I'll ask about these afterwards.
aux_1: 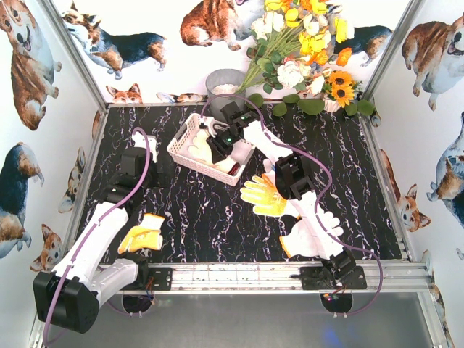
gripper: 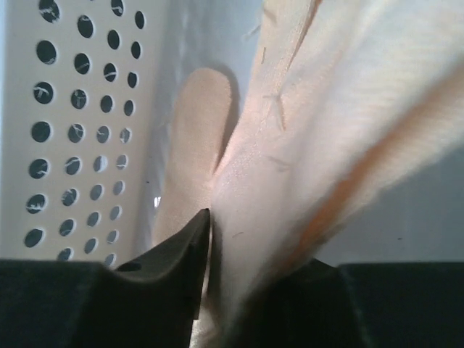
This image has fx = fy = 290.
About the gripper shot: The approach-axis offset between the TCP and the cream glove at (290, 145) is 13 millimeters.
